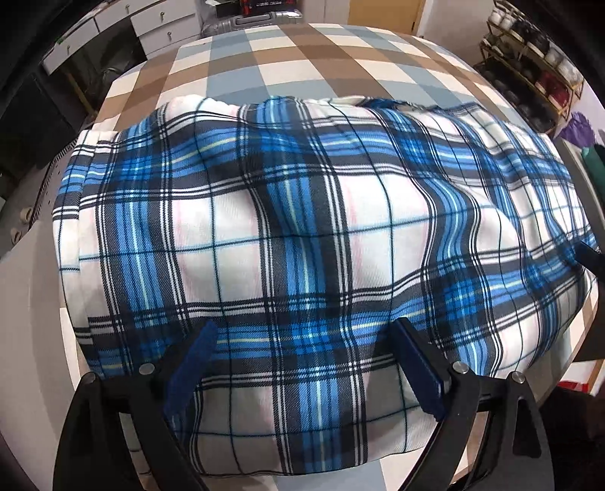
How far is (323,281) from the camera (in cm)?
10.6

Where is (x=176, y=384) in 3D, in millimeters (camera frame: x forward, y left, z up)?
(65, 44, -44)

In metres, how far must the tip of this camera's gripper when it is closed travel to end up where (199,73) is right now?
0.31

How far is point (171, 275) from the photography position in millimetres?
103

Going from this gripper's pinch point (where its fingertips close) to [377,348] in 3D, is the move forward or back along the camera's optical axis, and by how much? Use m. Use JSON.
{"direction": "back", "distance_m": 0.025}

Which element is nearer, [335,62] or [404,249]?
[404,249]

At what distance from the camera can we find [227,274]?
0.10 m

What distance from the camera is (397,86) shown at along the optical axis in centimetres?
19.8

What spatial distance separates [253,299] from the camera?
10.5cm

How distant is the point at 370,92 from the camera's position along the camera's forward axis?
188 mm

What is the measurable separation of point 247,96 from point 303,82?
0.198 feet

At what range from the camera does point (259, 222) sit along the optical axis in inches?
4.17

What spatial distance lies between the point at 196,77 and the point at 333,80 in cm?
16.8

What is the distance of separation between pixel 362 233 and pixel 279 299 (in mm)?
48

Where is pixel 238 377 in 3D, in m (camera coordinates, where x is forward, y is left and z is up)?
(0.102, 0.031, -0.059)

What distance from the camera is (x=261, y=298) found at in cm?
10.5

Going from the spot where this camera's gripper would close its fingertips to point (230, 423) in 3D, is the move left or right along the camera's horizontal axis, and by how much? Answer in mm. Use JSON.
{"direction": "left", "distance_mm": 36}

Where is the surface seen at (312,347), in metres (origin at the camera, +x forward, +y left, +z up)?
(0.105, -0.005, -0.042)

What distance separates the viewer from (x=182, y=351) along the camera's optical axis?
3.08 inches

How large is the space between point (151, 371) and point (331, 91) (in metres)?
0.25

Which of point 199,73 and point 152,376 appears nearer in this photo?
point 152,376

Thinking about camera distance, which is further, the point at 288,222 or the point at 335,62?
the point at 335,62

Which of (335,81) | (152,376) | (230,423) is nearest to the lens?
(152,376)

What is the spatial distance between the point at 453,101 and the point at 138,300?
1.215 ft

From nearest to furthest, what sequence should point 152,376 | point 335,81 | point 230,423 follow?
point 152,376, point 230,423, point 335,81

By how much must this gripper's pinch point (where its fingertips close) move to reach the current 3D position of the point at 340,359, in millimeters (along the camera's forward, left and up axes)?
(-28, -18, -13)

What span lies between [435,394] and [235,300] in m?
0.09
